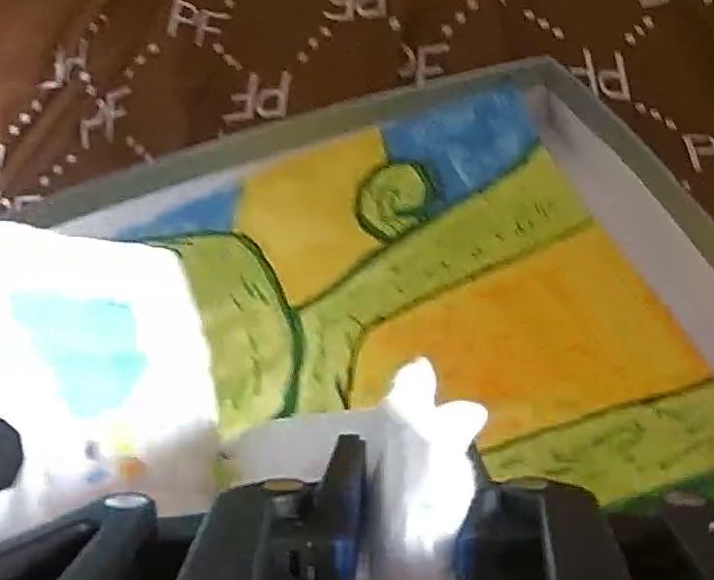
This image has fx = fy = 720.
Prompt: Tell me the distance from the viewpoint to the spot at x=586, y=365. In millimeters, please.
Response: Estimated at 225 mm.

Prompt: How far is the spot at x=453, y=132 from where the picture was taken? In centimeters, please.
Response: Its depth is about 31.3 cm.

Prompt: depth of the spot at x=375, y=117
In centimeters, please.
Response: Somewhere near 31.8 cm.

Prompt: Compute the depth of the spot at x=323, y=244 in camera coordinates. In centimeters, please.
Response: 29.5 cm.

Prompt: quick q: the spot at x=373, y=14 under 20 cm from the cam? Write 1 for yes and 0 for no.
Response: 0

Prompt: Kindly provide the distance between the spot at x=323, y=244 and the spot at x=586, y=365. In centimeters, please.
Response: 12.0 cm or so.

